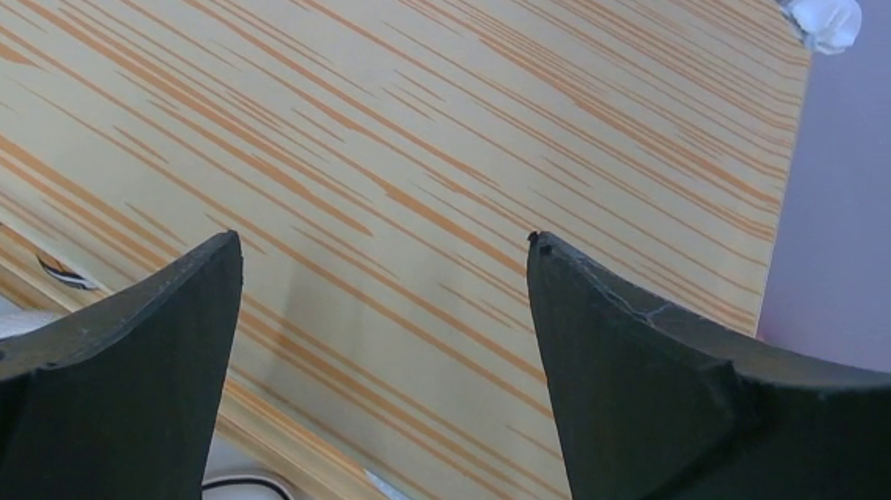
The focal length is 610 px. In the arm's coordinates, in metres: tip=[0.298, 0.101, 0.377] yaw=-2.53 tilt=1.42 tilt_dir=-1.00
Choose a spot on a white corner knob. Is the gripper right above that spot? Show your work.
White corner knob: pixel (826, 16)
Spot straight below the gripper: (351, 305)
Offset right in the image: about 0.228 m
Offset up in the image: about 0.151 m
Image right, in the arm's axes = (cos(yaw), sin(yaw)) = (cos(-2.53), sin(-2.53)) = (-0.819, -0.574)
Image up, in the arm's axes = (-sin(yaw), cos(yaw)) = (0.574, -0.819)
Move = offset right * image right + offset up * image up = 0.228 * (-0.819, -0.574) + 0.151 * (0.574, -0.819) = (-0.100, -0.255) m
Target = tip + move = (0.298, 0.101) + (-0.100, -0.255) = (0.198, -0.154) m
Distance to move = sqrt((-0.100)^2 + (-0.255)^2) = 0.274 m
Lined up (within 0.02 m)? 0.274 >= 0.02, so no
